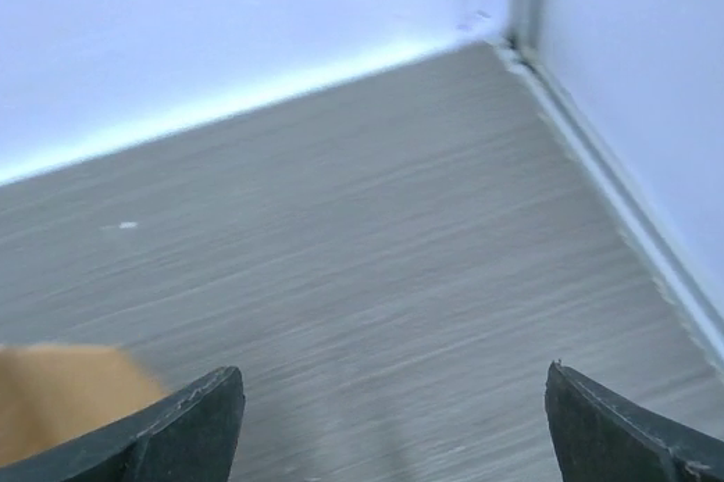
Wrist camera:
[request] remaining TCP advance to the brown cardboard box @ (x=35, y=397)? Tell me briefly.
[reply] The brown cardboard box is 4.8 cm ahead.
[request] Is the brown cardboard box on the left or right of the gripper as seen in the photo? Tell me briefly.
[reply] Left.
